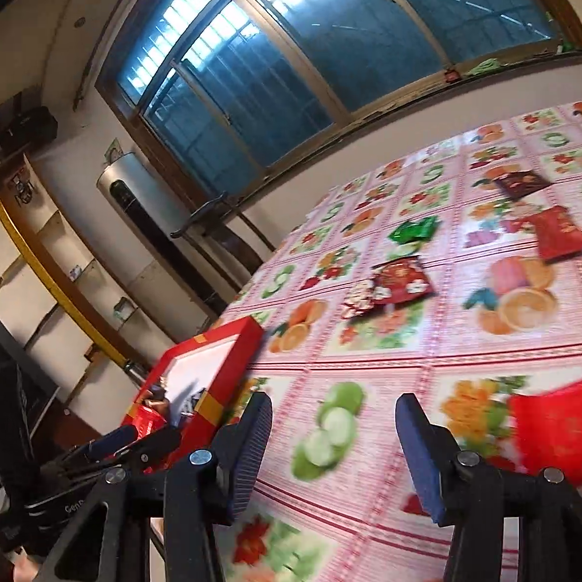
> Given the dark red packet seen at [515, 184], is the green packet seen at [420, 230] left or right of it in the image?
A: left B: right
A
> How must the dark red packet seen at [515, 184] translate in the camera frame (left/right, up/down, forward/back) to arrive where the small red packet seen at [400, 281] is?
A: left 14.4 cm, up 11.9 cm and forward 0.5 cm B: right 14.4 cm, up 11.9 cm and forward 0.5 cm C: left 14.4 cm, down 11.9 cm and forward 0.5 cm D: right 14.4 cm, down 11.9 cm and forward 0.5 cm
C
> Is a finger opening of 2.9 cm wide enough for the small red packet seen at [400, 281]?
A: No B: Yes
A
